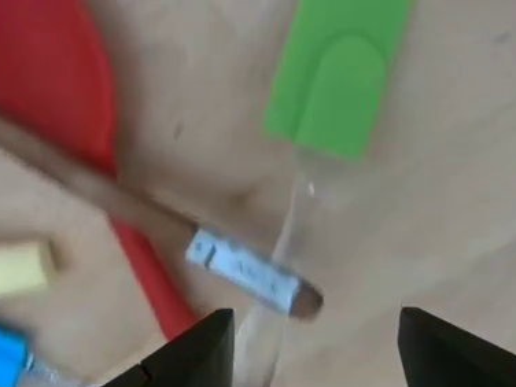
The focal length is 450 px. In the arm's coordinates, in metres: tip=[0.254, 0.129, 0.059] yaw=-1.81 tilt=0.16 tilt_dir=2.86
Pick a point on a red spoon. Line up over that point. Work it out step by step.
Red spoon: pixel (51, 83)
Where the gripper would land: (301, 212)
Error right in the image ~ -0.077 m
Error up in the image ~ 0.048 m
Image right, in the arm's axes = (cos(yaw), sin(yaw)) = (cos(-1.81), sin(-1.81)) = (-0.237, -0.972)
Image up, in the arm's axes = (-sin(yaw), cos(yaw)) = (0.972, -0.237)
Move = error right * image right + error up * image up = -0.077 * (-0.237, -0.972) + 0.048 * (0.972, -0.237) = (0.065, 0.063) m
Target = tip + move = (0.254, 0.129) + (0.065, 0.063) = (0.319, 0.192) m
Length of the move = sqrt(0.065**2 + 0.063**2) = 0.091 m
Lined up before moving (within 0.02 m)? 0.091 >= 0.02, so no
